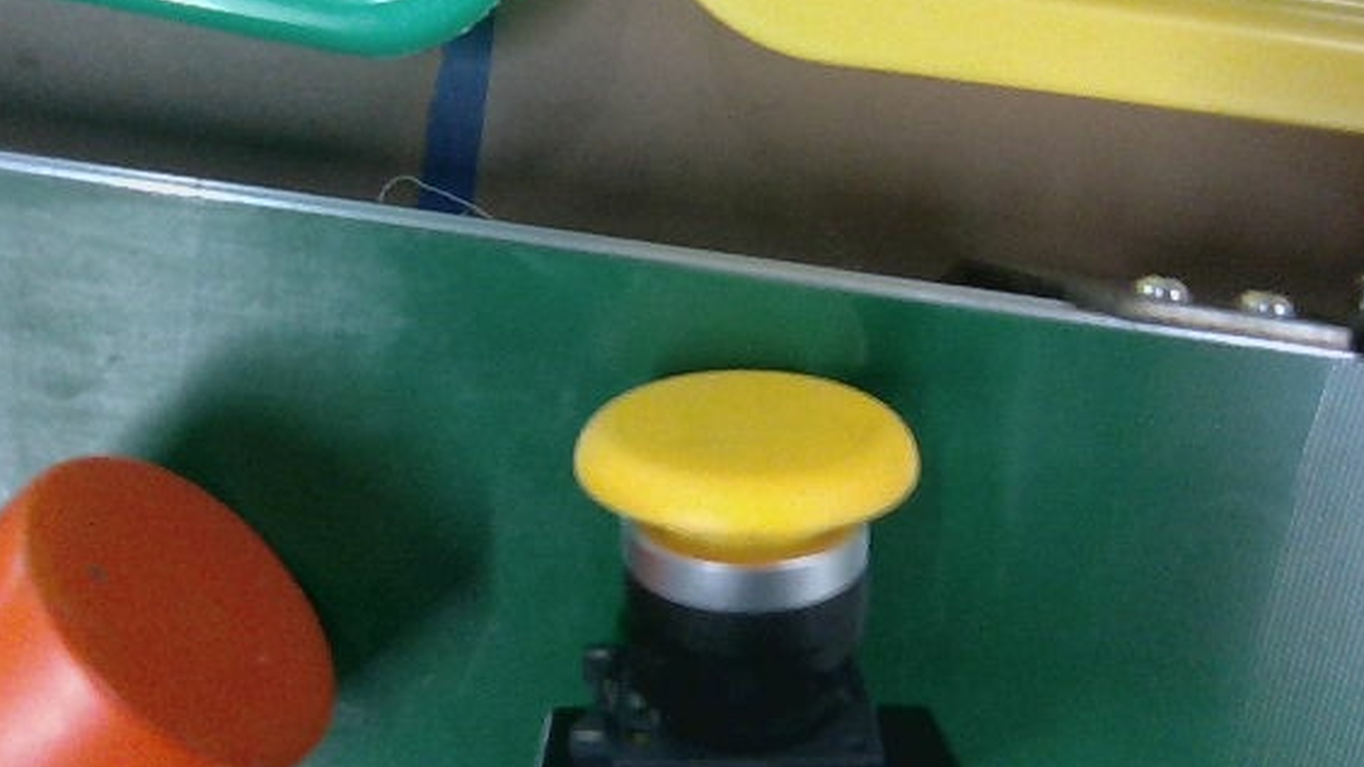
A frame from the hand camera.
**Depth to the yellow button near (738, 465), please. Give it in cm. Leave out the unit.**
12.5

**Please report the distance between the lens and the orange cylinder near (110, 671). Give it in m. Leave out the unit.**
0.120

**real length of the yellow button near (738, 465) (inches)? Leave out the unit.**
1.6

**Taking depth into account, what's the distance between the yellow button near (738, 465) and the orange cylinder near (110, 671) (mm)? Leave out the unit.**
71

